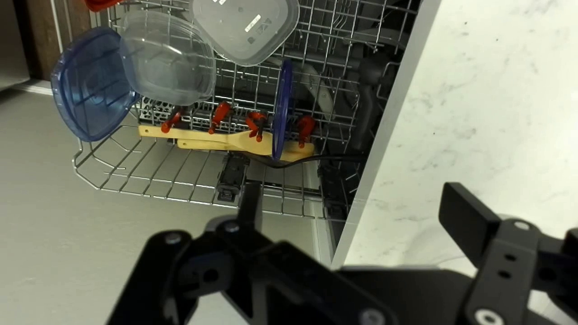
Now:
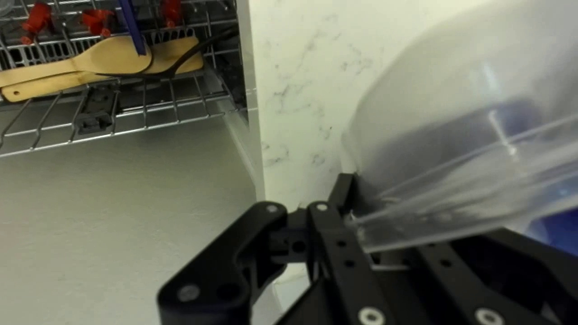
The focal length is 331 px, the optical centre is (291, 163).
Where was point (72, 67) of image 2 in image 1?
[224, 140]
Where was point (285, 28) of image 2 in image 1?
[373, 240]
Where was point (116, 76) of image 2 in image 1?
[249, 152]
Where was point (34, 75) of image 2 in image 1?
[200, 137]
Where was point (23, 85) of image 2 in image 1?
[190, 141]
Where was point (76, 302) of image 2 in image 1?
hidden
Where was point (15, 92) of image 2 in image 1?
[184, 143]
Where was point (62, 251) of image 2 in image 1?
hidden
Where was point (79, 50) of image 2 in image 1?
[233, 129]
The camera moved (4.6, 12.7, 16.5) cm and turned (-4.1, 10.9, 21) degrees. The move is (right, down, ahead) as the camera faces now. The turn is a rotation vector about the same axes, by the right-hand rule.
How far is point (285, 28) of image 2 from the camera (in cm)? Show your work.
Match in image 1: (373, 240)
Lens distortion: small
With the camera's turn undone = (373, 240) rotated by (4.1, -10.9, -21) degrees = (326, 192)
Shift in y = 192 - 28 = 164 px
Pixels from centre = 192 - 163 = 29 px
Depth = (focal length * move down - pixels from centre * move ahead) / shift = (331 * 12.7 - 29 * 16.5) / 164 = (4203.7 - 478.5) / 164 = 3725.2 / 164 = 22.7 cm
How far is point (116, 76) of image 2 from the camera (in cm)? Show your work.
Match in image 1: (249, 152)
Lens distortion: small
With the camera's turn undone = (249, 152) rotated by (4.1, -10.9, -21) degrees = (178, 156)
Shift in y = 156 - 76 = 80 px
Pixels from centre = 156 - 163 = -7 px
Depth = (focal length * move down - pixels from centre * move ahead) / shift = (331 * 12.7 - (-7) * 16.5) / 80 = (4203.7 - (-115.5)) / 80 = 4319.2 / 80 = 54.0 cm
